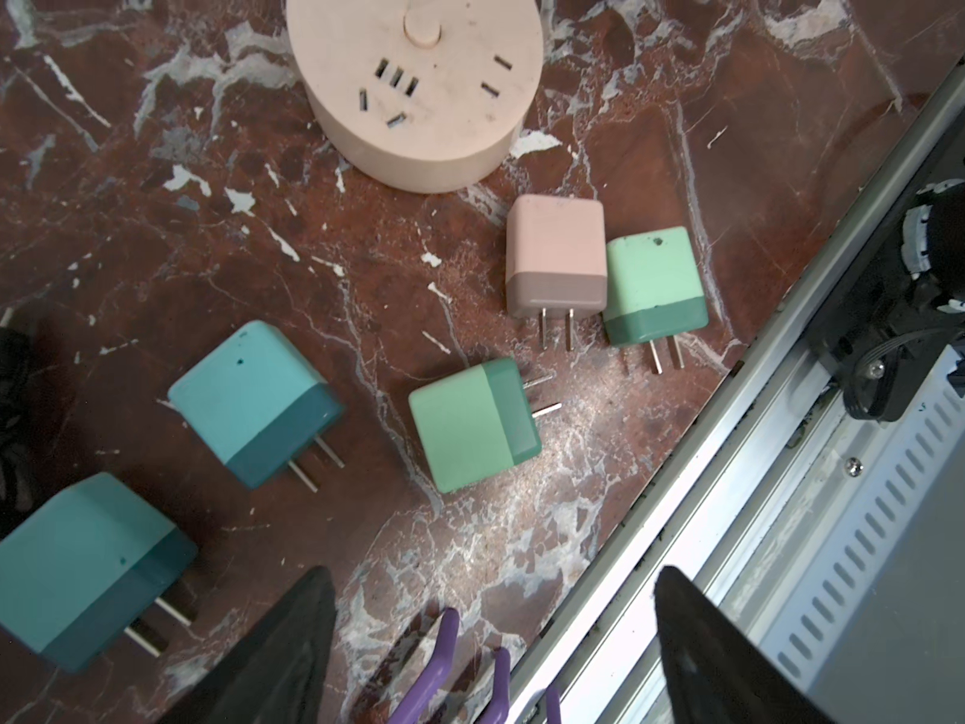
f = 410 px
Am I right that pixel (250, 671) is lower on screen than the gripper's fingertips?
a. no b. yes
b. yes
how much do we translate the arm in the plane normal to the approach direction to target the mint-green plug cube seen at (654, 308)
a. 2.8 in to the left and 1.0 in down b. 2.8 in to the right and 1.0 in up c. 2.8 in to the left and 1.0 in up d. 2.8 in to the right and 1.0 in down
b. 2.8 in to the right and 1.0 in up
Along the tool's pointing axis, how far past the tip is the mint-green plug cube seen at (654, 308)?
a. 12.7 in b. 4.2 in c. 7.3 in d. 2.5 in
b. 4.2 in
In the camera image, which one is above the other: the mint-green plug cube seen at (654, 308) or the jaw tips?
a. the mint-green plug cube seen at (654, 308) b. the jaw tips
a. the mint-green plug cube seen at (654, 308)
